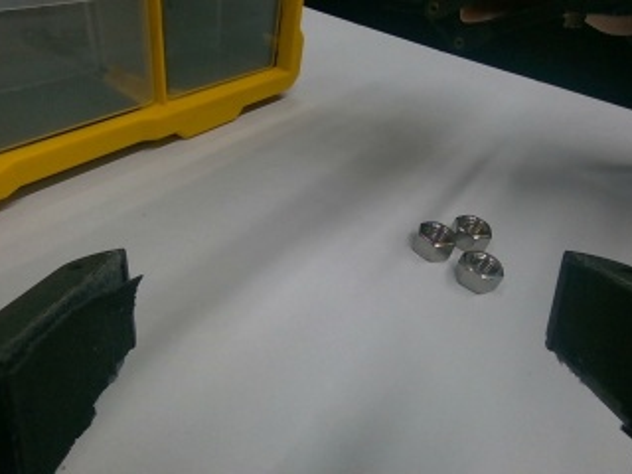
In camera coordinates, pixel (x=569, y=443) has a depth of 17.5 cm.
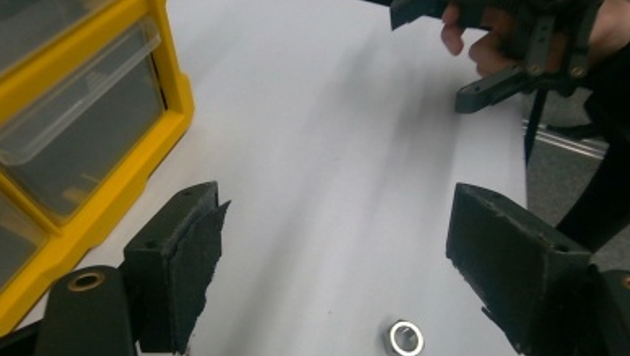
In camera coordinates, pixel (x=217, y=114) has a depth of 31.6 cm.
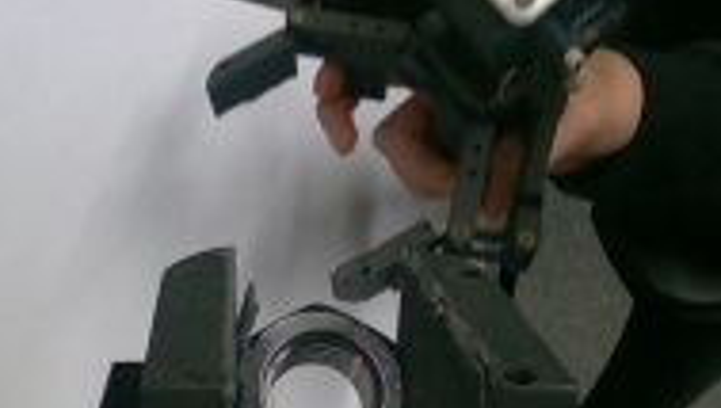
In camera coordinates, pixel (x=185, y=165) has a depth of 41.4 cm.
